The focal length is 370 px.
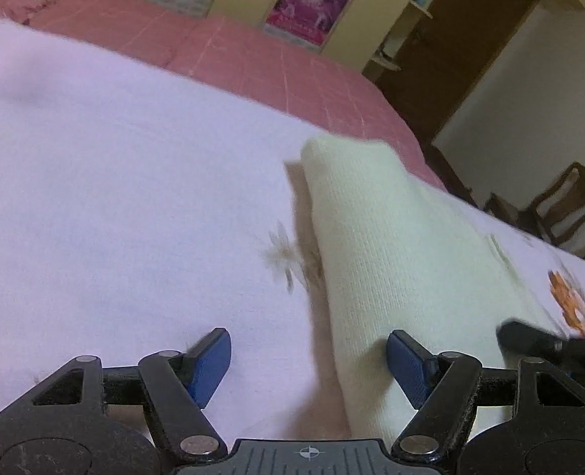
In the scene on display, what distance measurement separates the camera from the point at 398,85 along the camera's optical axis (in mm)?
2987

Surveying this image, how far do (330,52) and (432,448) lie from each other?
101.41 inches

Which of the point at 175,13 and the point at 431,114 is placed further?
the point at 431,114

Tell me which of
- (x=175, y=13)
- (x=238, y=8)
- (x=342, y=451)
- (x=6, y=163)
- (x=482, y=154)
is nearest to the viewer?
(x=342, y=451)

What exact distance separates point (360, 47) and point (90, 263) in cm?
257.0

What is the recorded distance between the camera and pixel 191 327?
131mm

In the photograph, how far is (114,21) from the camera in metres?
1.10

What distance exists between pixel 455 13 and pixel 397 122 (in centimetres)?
191.3

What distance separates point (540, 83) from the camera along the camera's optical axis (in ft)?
8.13

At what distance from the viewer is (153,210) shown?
15.9 centimetres

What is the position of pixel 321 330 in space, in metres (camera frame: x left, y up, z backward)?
(-0.013, -0.040, -0.159)

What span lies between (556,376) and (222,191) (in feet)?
0.55

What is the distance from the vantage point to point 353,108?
134.8 cm

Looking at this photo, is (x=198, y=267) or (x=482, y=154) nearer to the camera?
(x=198, y=267)

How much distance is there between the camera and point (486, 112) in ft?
9.96

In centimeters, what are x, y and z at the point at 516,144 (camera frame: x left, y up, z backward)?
(-187.0, 80.3, -266.7)

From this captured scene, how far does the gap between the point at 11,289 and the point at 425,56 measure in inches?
133.16

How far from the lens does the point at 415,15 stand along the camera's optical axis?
2.52 metres

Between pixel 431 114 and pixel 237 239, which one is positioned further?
pixel 431 114

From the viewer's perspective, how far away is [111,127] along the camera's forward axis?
0.597ft

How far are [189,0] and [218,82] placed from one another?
1436 millimetres

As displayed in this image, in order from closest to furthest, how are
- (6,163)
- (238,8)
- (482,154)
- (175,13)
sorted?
(6,163)
(175,13)
(238,8)
(482,154)

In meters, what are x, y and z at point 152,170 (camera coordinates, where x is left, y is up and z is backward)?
(0.070, 0.034, -0.176)
